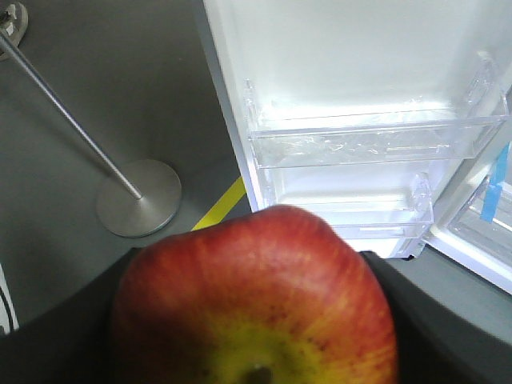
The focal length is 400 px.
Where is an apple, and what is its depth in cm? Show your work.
Pixel: (256, 308)
Edges: (116, 294), (383, 294)
Size in pixels = 383 − 116 = 267 px
Real size ≈ 5.9 cm
Depth = focal length × real size ÷ size in pixels = 400 × 5.9 ÷ 267 = 8.8 cm
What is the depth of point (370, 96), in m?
0.493
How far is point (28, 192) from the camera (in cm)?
134.7
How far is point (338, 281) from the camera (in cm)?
8.3
